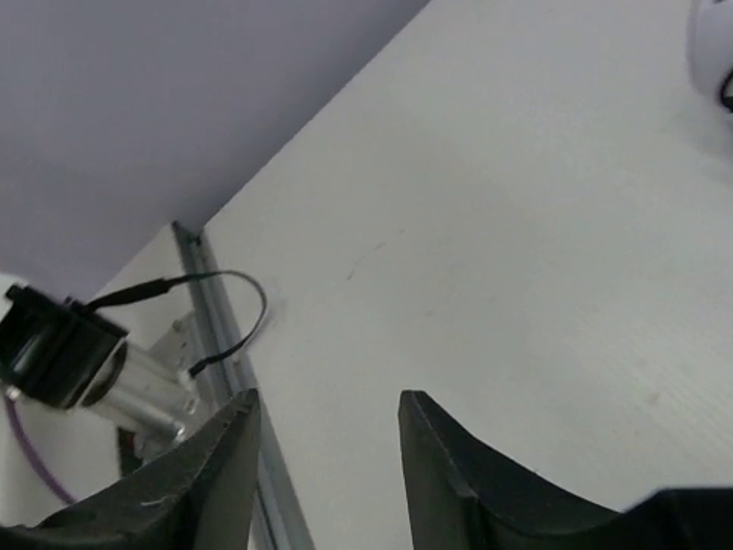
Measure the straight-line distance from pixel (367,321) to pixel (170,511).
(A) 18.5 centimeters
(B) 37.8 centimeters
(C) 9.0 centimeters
B

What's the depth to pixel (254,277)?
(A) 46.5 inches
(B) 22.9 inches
B

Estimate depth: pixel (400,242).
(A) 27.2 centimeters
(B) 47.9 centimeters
B

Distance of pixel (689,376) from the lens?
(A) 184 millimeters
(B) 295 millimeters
B

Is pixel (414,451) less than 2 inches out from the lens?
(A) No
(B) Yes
A

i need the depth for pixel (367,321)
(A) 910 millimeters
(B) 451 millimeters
B

